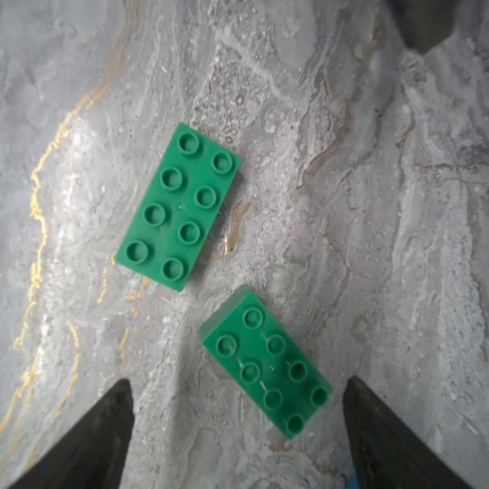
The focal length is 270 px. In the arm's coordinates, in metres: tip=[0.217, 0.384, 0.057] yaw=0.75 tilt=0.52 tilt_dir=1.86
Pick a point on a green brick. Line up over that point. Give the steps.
Green brick: at (246, 340)
Spot straight below the gripper: (226, 356)
Offset right in the image ≈ 0.010 m
Offset up in the image ≈ 0.006 m
Image right, in the arm's axes = (cos(yaw), sin(yaw)) = (cos(0.75), sin(0.75)) = (0.732, 0.682)
Image up, in the arm's axes = (-sin(yaw), cos(yaw)) = (-0.682, 0.732)
Move = offset right * image right + offset up * image up = 0.010 * (0.732, 0.682) + 0.006 * (-0.682, 0.732) = (0.003, 0.011) m
Target = tip + move = (0.217, 0.384) + (0.003, 0.011) = (0.220, 0.395) m
Distance to move = sqrt(0.003^2 + 0.011^2) = 0.011 m
Lined up before the move (within 0.02 m)? 0.011 < 0.02, so yes
